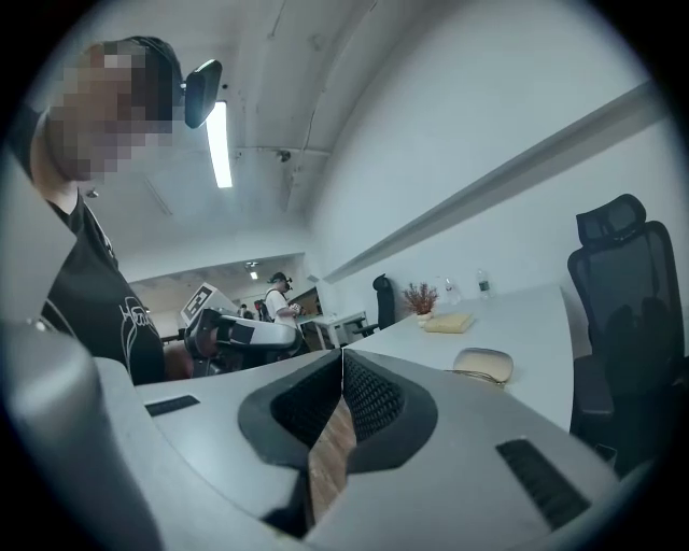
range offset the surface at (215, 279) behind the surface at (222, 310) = 380.9 cm
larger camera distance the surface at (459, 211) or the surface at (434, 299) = The surface at (459, 211)
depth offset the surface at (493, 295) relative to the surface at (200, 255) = -147.3 cm
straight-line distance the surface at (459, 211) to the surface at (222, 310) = 136.9 cm
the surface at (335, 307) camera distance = 315.6 cm
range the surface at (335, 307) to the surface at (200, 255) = 271.2 cm
